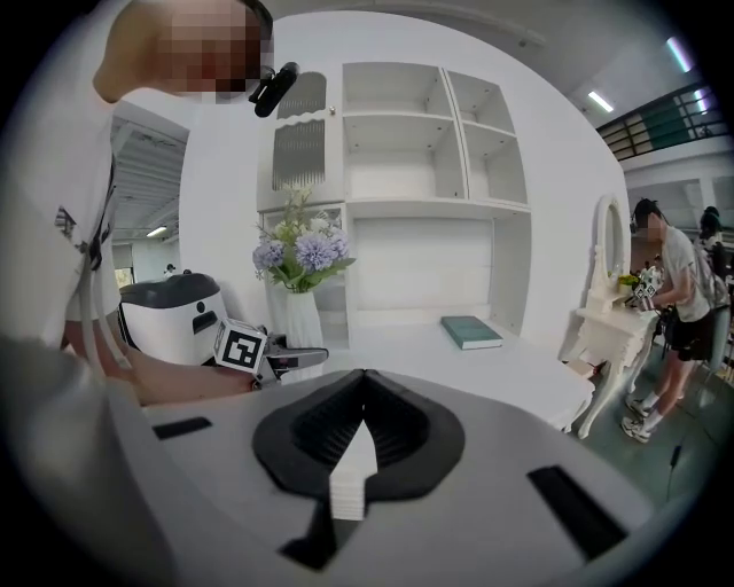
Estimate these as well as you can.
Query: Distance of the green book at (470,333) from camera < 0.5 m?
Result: no
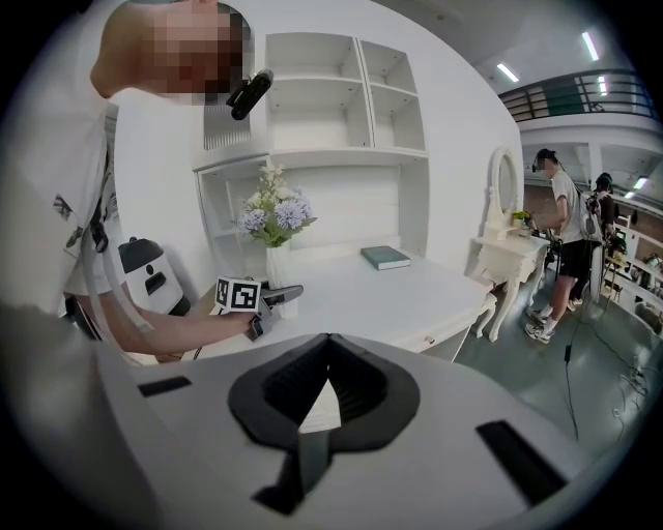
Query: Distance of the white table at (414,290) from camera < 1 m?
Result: yes
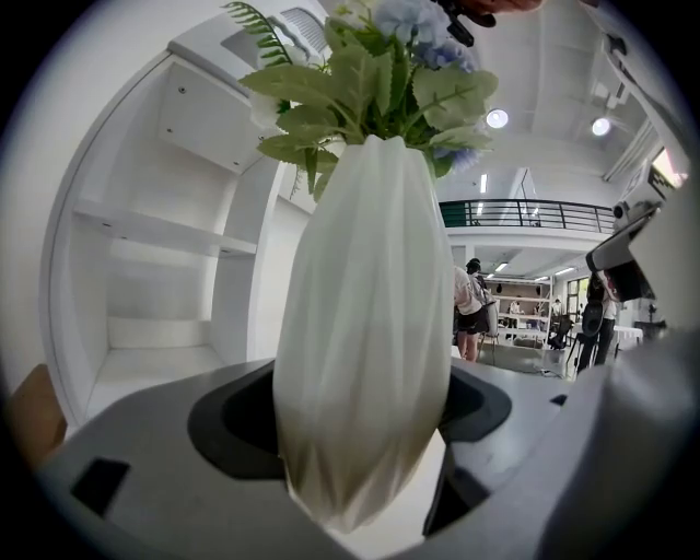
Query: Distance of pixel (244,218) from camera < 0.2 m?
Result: no
